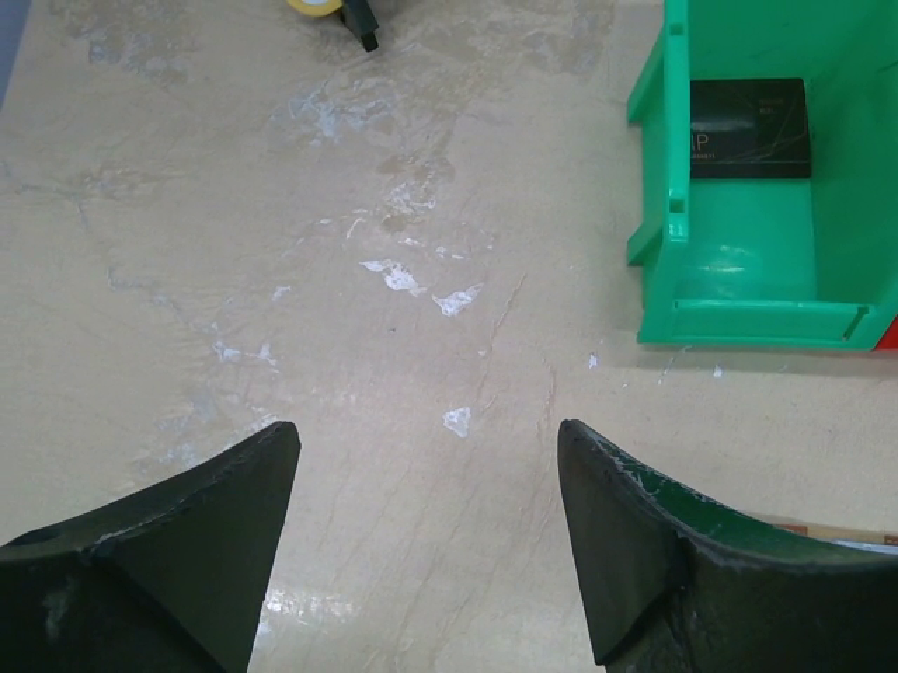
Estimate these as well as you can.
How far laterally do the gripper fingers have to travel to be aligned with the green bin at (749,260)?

right by 7.2 in

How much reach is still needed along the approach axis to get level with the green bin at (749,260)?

~6.6 in

